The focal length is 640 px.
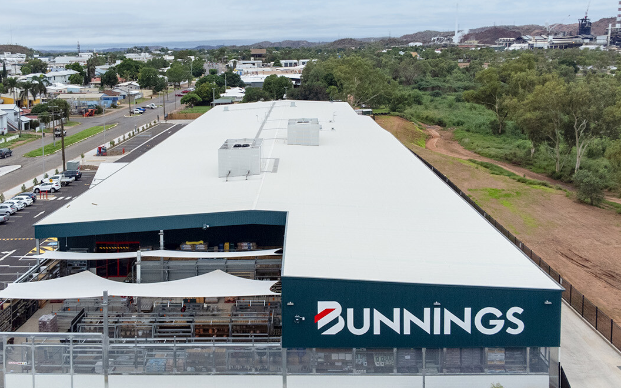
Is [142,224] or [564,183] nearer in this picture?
[142,224]

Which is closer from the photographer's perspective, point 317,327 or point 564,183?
point 317,327

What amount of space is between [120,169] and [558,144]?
5361 cm

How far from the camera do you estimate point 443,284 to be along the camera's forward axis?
24.3 metres

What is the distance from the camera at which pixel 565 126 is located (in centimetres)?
7699

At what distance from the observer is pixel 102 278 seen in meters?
29.2

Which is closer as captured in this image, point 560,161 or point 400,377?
point 400,377

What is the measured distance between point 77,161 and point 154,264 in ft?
151

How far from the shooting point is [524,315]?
24.4m

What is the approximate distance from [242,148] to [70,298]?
15.0 m

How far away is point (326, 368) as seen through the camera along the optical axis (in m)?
24.9

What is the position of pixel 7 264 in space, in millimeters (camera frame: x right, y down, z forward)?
(-19527, 4577, 40192)

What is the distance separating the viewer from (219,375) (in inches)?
972

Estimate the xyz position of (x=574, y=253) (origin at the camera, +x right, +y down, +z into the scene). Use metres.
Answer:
(18.37, 4.12, 46.40)

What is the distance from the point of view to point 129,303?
99.5 feet

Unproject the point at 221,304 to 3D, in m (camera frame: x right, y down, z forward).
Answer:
(-4.30, 5.33, 30.71)

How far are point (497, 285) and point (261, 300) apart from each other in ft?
36.9

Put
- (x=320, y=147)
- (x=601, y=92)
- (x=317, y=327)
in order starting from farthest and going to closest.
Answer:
(x=601, y=92)
(x=320, y=147)
(x=317, y=327)

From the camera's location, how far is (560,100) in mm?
74464

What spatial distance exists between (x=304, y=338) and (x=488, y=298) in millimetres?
6984

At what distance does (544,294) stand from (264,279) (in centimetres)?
1308

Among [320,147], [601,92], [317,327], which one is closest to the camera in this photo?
[317,327]

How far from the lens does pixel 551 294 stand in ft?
79.5
